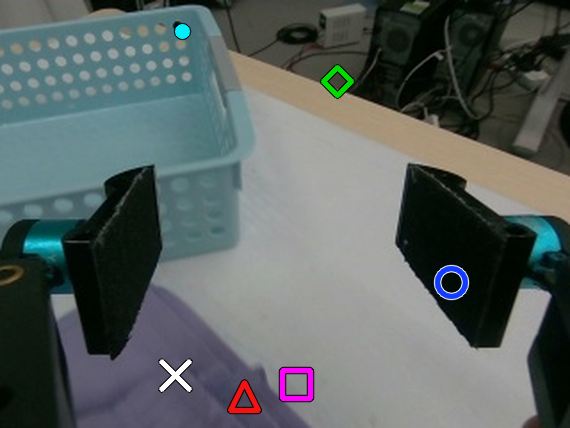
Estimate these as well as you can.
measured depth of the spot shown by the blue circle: 3.5 in
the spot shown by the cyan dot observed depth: 13.3 in
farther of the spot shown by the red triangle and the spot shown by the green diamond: The spot shown by the green diamond
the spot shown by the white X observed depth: 7.7 in
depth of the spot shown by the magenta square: 7.9 in
